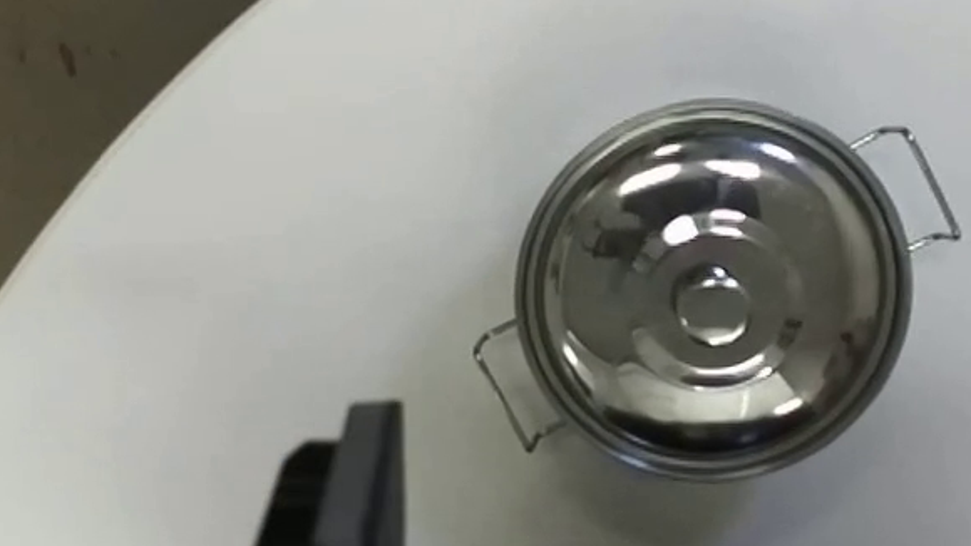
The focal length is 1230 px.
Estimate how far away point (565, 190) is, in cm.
30.3
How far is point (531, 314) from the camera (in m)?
0.313
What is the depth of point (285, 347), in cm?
37.6
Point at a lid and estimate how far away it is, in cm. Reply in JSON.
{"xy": [714, 268], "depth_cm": 30.0}
